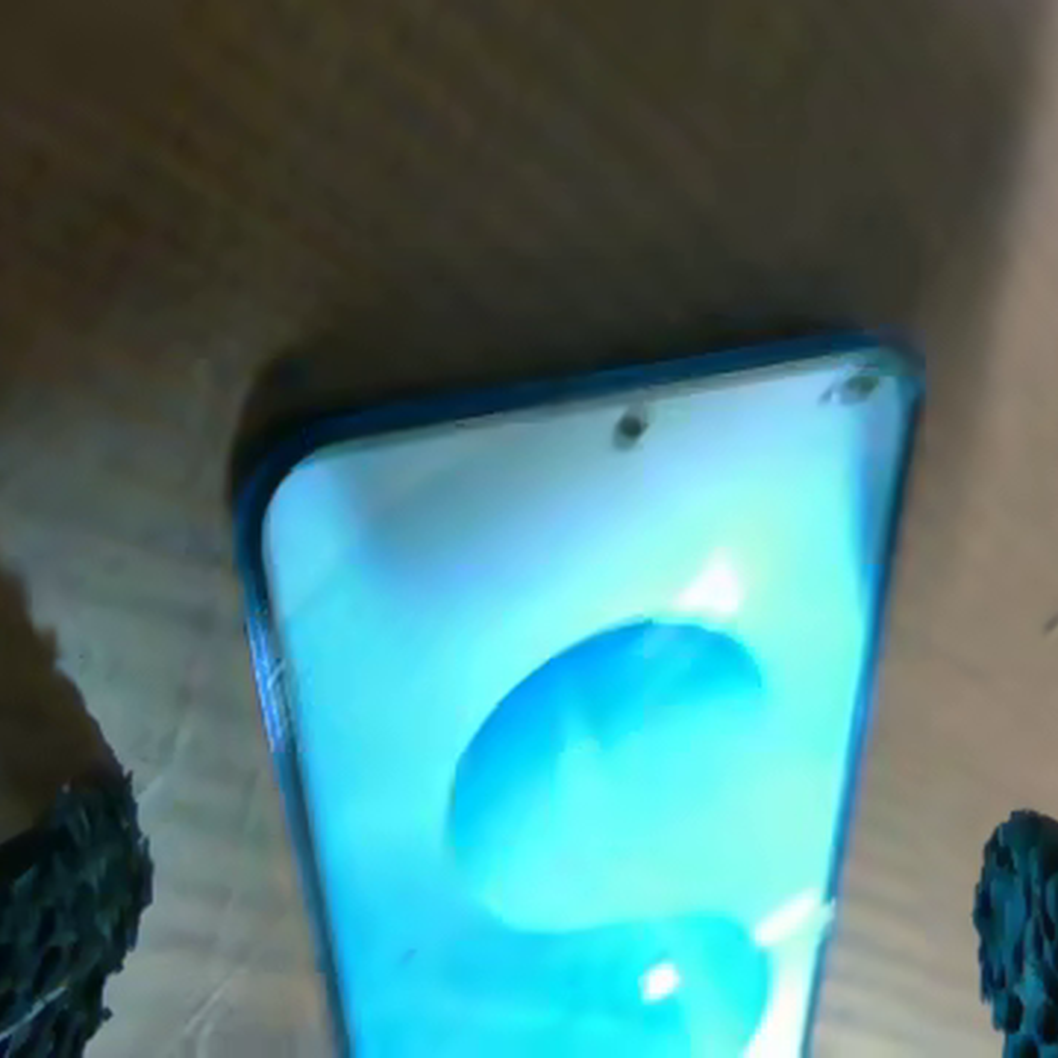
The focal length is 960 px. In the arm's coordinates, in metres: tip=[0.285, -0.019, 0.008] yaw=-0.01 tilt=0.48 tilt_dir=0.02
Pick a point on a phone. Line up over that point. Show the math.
Phone: at (580, 733)
Going straight down, the gripper lands at: (492, 787)
Offset right in the image ≈ 0.011 m
Offset up in the image ≈ 0.004 m
Image right, in the arm's axes = (cos(yaw), sin(yaw)) = (cos(-0.01), sin(-0.01)) = (1.000, -0.010)
Image up, in the arm's axes = (-sin(yaw), cos(yaw)) = (0.010, 1.000)
Move = offset right * image right + offset up * image up = 0.011 * (1.000, -0.010) + 0.004 * (0.010, 1.000) = (0.011, 0.004) m
New position = tip + move = (0.285, -0.019) + (0.011, 0.004) = (0.296, -0.015) m
Length of the move = sqrt(0.011^2 + 0.004^2) = 0.012 m
Lined up before moving (within 0.02 m)? 0.012 < 0.02, so yes
